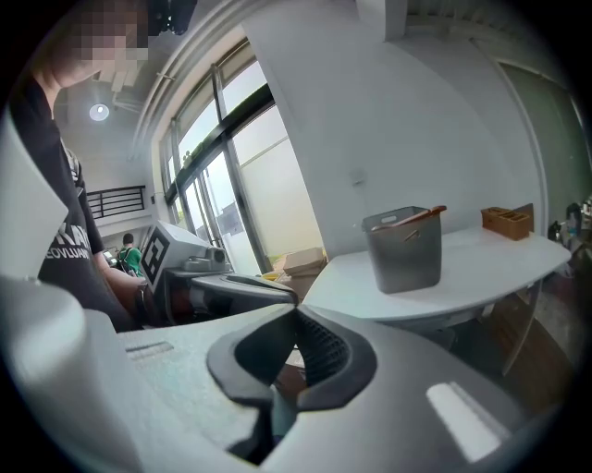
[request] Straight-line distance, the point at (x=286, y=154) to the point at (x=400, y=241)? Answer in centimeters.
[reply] around 146.2 cm
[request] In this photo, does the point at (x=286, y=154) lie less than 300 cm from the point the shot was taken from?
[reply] yes
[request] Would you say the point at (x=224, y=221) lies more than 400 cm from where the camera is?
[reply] no
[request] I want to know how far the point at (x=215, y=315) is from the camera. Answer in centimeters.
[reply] around 12.1 cm
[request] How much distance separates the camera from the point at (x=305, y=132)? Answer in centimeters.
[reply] around 94.8 cm
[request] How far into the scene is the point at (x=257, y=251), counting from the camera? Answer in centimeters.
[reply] around 182.2 cm
